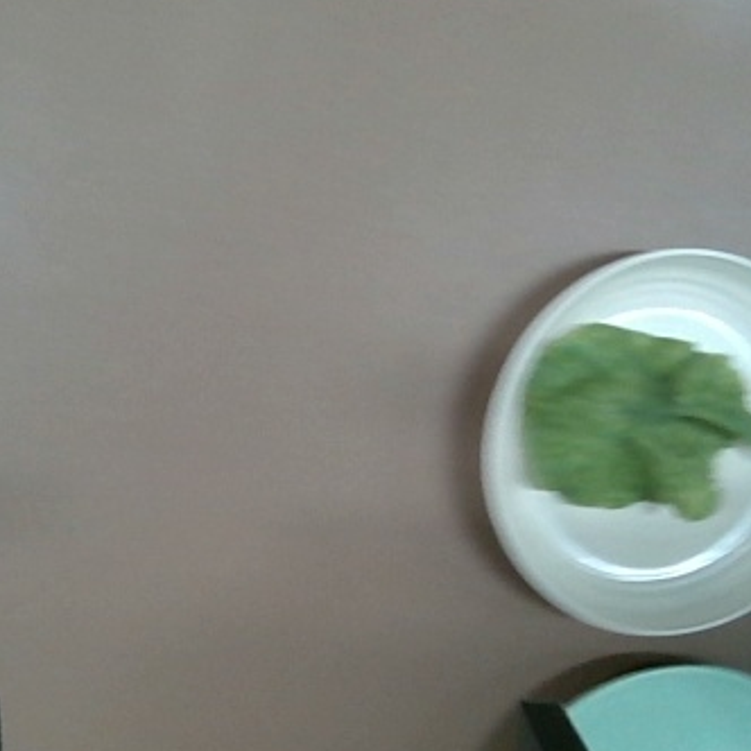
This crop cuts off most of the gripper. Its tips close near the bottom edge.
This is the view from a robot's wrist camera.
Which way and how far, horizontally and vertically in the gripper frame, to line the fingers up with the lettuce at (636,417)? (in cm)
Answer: right 17.3, up 3.4
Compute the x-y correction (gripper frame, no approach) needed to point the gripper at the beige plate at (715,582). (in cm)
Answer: right 22.2, down 5.5
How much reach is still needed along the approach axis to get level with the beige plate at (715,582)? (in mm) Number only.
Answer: 294
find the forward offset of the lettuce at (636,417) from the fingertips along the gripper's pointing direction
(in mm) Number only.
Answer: 282
